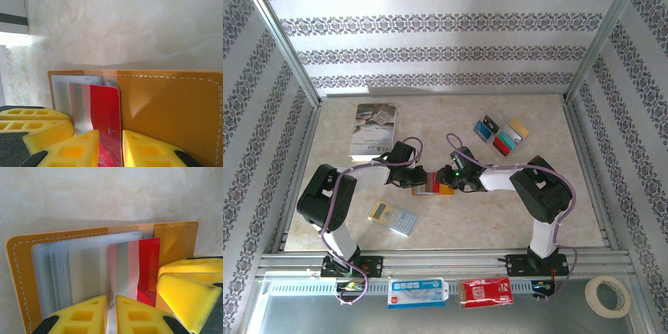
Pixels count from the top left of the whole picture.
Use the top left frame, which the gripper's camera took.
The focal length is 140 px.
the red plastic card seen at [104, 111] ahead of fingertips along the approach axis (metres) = 0.011
